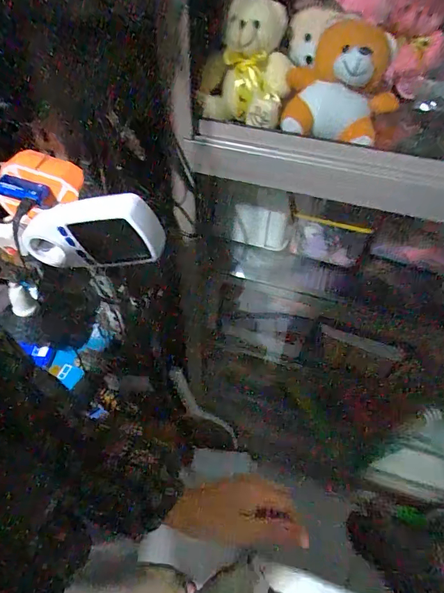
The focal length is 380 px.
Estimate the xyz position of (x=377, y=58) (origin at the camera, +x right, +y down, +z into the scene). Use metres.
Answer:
(0.163, -0.250, 0.402)

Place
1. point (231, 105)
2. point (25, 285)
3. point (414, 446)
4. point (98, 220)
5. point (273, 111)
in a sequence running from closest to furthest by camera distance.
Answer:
point (98, 220), point (273, 111), point (231, 105), point (25, 285), point (414, 446)

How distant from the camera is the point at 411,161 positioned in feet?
1.52

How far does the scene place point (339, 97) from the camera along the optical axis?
464mm

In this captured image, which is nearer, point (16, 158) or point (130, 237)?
point (130, 237)

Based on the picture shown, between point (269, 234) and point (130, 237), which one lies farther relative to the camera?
point (269, 234)

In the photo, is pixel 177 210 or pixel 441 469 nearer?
pixel 177 210

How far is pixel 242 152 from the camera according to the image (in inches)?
19.85

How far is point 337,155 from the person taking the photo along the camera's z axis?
1.565ft

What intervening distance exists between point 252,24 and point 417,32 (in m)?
0.32

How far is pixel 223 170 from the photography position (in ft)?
1.75

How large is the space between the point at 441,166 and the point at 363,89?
131mm

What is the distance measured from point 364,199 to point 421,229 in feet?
0.80

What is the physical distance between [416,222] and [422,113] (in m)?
0.23

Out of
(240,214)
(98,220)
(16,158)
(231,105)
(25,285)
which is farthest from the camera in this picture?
(240,214)

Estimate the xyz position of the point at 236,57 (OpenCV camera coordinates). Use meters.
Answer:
(0.018, -0.295, 0.472)

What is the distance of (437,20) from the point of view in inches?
23.72

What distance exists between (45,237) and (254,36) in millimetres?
347

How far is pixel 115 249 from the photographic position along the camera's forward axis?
1.258ft

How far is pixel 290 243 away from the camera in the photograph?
29.04 inches

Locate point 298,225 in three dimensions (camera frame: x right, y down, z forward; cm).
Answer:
(14.0, -13.1, 69.9)

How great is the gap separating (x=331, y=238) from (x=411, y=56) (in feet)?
1.03

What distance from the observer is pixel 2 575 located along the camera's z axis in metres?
0.41
